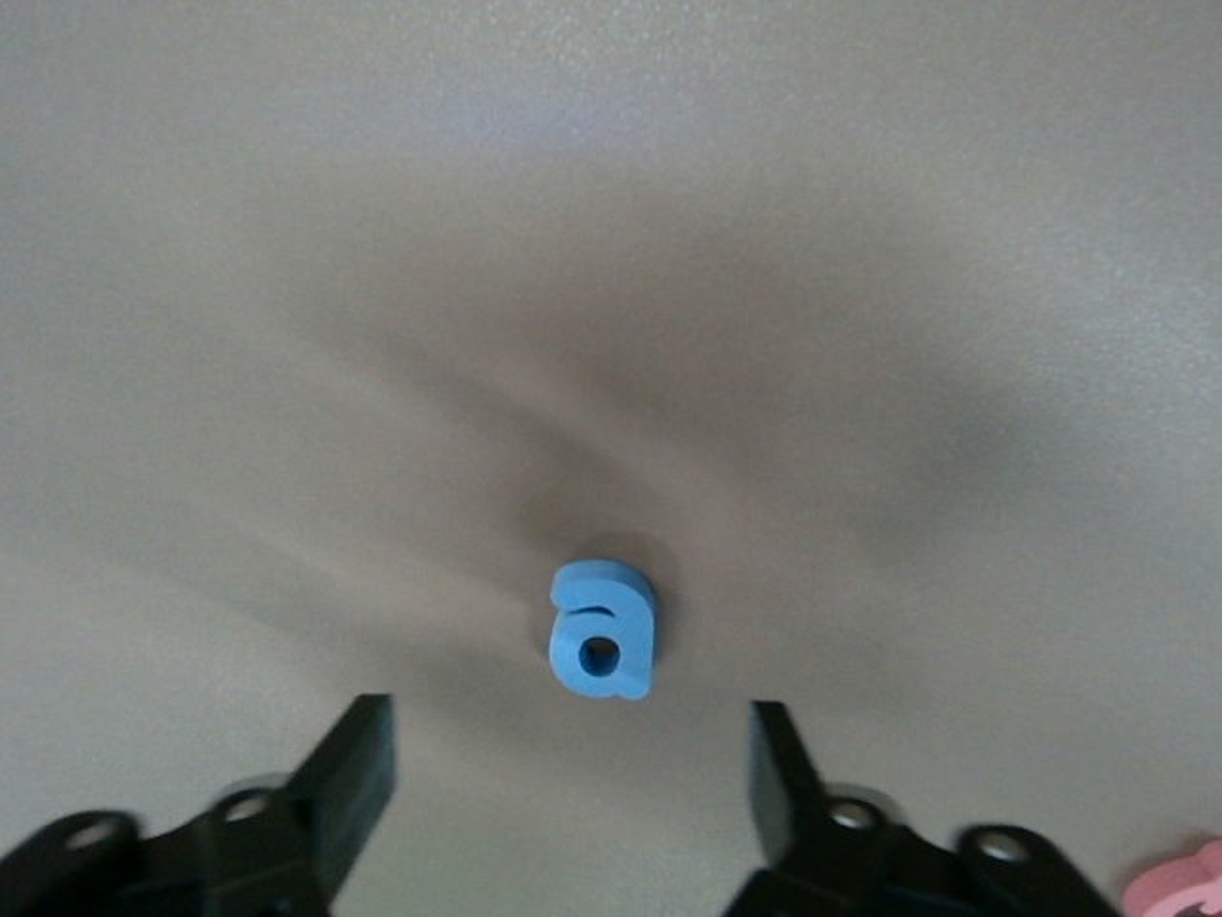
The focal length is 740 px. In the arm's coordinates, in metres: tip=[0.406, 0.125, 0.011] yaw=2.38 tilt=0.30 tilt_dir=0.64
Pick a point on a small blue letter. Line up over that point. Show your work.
Small blue letter: at (606, 633)
Where the gripper would land: (576, 705)
Gap right in the picture ≈ 0.008 m
Gap up in the picture ≈ 0.022 m
Picture right, in the arm's axes = (cos(yaw), sin(yaw)) = (cos(2.38), sin(2.38)) = (-0.724, 0.690)
Picture up, in the arm's axes = (-sin(yaw), cos(yaw)) = (-0.690, -0.724)
Move = gap right · picture right + gap up · picture up = 0.008 · (-0.724, 0.690) + 0.022 · (-0.690, -0.724) = (-0.021, -0.010) m
Goal = tip + move = (0.406, 0.125) + (-0.021, -0.010) = (0.385, 0.115) m
Length of the move = √((-0.021)² + (-0.010)²) = 0.023 m
Already lined up (within 0.02 m)? 0.023 ≥ 0.02, so no
